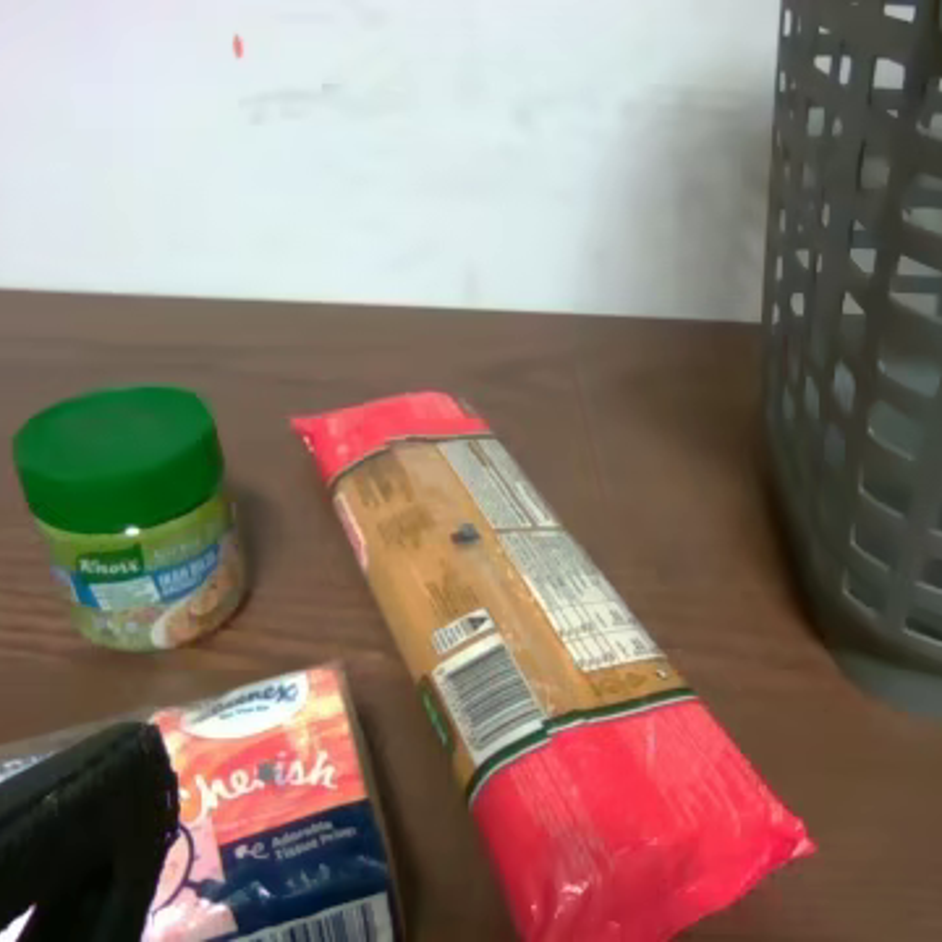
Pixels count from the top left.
<question>The long multicoloured tissue pack at <278, 864> is the target. Which way does the jar at <116, 448> have to move in the image to reach it, right or left?</question>
<answer>Right.</answer>
<question>relative to the red pasta packet at <634, 820>, is the jar at <116, 448> left or right in the picture?</question>
<answer>Left.</answer>
<question>Compared to the red pasta packet at <634, 820>, is the jar at <116, 448> down or up on screen?</question>
<answer>Up.</answer>
<question>Judging by the image, which way, down or up, should the long multicoloured tissue pack at <278, 864> go to reach the jar at <116, 448>?</question>
<answer>Up.</answer>
